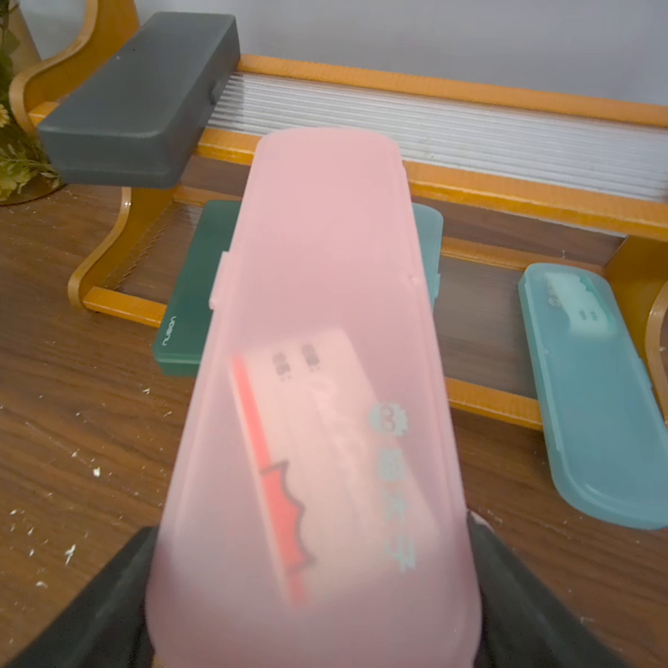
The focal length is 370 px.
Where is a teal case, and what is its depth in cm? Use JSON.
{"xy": [612, 455], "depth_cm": 24.4}
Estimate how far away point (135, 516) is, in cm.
26.6
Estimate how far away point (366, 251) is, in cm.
13.6
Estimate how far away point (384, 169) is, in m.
0.17
